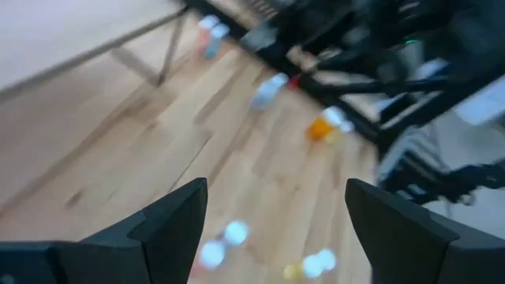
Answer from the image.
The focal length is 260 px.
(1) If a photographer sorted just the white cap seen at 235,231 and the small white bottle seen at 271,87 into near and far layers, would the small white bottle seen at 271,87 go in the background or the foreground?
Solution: the background
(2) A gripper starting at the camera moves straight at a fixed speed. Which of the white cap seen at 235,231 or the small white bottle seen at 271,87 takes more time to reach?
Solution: the small white bottle
